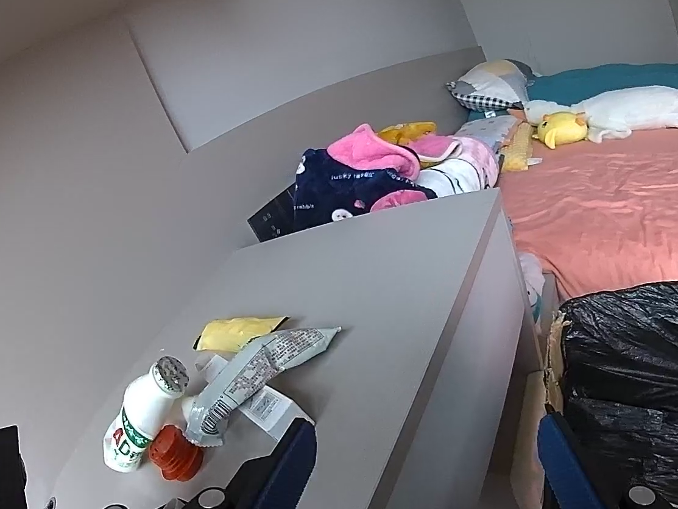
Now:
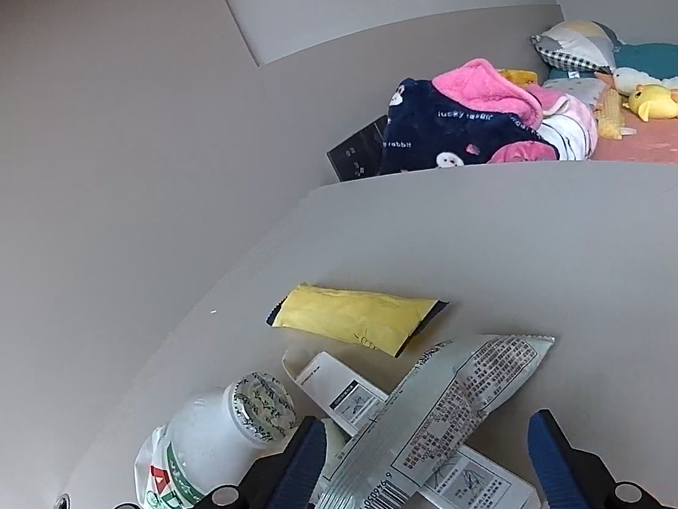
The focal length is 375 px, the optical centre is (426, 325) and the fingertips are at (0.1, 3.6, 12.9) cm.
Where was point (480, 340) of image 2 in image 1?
[285, 330]
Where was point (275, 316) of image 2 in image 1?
[197, 342]
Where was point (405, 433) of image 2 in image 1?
[232, 376]
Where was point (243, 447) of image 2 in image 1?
[163, 399]
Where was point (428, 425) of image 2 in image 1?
[243, 372]
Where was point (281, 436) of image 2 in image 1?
[179, 388]
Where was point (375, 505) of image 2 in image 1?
[213, 412]
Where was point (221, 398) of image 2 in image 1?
[150, 374]
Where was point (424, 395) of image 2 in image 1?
[245, 358]
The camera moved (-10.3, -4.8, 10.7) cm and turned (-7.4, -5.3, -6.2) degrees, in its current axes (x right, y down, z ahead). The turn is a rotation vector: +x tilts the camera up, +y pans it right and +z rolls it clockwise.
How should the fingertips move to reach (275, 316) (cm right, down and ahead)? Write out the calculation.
Match in image 1: (197, 342)
Lens distortion: large, but it mostly cancels out here
Corrected for the turn = (197, 342) rotated by (7.4, 5.3, 6.2) degrees = (243, 272)
Parallax in y = 272 - 316 = -44 px
Pixels from centre = 272 - 325 = -53 px
Depth = (focal length * move down - pixels from centre * move ahead) / parallax = (375 * (-4.8) - (-53) * 10.7) / (-44) = (-1800 - (-567.1)) / (-44) = -1232.9 / (-44) = 28.0 cm
Right of the camera ≈ -12.0 cm
Down from the camera ≈ -0.8 cm
Offset = (right, down, depth) - fingertips = (-12.0, -0.8, 28.0) - (0.1, 3.6, 12.9) = (-12.1, -4.4, 15.1) cm
Between the fingers? no
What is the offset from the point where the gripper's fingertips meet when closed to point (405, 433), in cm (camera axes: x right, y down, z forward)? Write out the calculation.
Match in image 1: (232, 376)
Lens distortion: too large to triangulate
Depth by eye ≈ 13.2 cm
Right of the camera = (x - centre x) * depth / focal length = (405 - 426) * 13.2 / 375 = -0.7 cm
Down from the camera = (y - centre y) * depth / focal length = (433 - 325) * 13.2 / 375 = 3.8 cm
Offset = (right, down, depth) - fingertips = (-0.7, 3.8, 13.2) - (0.1, 3.6, 12.9) = (-0.8, 0.2, 0.3) cm
Between the fingers? yes
